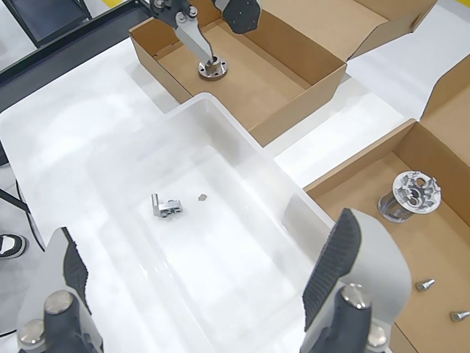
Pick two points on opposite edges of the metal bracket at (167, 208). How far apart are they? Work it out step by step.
True span ≈ 4.1 cm
Endpoints: (152, 203), (179, 212)
Span in pixels = √((179 - 152)² + (212 - 203)²) = 28 px
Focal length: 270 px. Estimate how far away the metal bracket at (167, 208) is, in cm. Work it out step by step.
Distance = focal length · true span / span in pixels = 270 · 4.1 / 28 = 39.5 cm
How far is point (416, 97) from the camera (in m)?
1.098
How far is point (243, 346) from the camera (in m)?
0.322
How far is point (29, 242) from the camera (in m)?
1.157
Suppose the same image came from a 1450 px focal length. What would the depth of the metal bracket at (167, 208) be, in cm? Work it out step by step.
Distance = focal length · true span / span in pixels = 1450 · 4.1 / 28 = 212.3 cm
